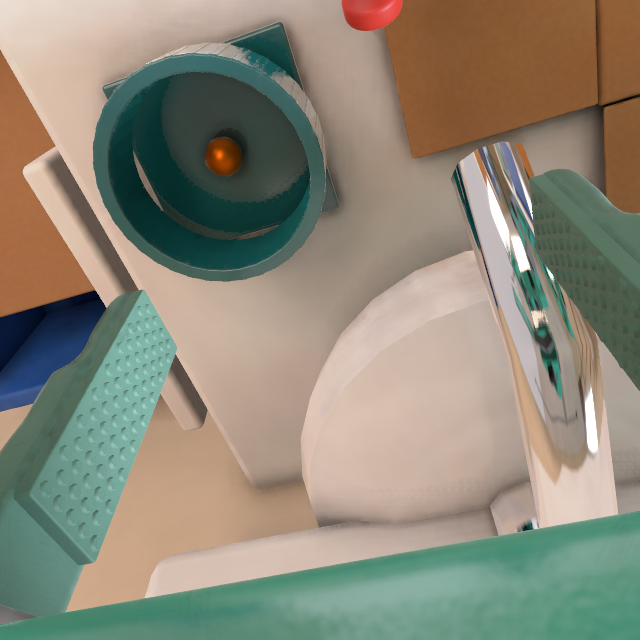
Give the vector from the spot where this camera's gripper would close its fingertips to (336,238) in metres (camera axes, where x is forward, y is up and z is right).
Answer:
(0.331, 0.060, 0.010)

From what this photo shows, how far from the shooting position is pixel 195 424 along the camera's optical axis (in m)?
0.674

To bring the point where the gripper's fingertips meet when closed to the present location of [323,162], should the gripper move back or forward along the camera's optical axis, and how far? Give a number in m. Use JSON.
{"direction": "forward", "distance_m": 0.214}

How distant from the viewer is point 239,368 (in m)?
0.559

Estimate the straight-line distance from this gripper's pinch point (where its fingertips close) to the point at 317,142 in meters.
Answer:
0.231

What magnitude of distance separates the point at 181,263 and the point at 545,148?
30.3 centimetres

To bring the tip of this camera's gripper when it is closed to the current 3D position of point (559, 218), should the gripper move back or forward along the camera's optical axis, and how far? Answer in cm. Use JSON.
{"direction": "back", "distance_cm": 3.0}

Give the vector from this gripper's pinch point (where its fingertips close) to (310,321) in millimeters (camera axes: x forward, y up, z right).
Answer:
(380, -15, -14)

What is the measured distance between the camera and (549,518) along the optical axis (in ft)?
0.747

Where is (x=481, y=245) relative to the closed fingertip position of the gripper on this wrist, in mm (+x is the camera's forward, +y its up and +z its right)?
(73, 17, 62)

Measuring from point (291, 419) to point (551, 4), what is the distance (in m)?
0.445

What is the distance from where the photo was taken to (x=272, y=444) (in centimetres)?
62.1

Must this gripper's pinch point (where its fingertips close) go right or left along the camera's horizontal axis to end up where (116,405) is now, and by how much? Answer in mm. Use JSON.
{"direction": "left", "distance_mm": 51}

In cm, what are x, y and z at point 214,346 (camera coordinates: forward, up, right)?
(54.4, -2.7, -10.8)

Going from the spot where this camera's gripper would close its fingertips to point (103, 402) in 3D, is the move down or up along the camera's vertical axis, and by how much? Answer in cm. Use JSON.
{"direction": "down", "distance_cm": 3.1}

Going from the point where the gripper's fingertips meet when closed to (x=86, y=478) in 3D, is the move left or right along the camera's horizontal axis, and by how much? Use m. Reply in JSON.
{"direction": "left", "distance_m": 0.050}

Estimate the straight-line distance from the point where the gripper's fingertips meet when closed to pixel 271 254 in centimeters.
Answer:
26.0

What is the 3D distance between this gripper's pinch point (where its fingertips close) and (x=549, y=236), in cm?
5.4

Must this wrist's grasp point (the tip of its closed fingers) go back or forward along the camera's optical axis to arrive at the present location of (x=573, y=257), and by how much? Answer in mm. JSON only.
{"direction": "back", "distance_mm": 35}

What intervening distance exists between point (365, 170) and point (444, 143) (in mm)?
67
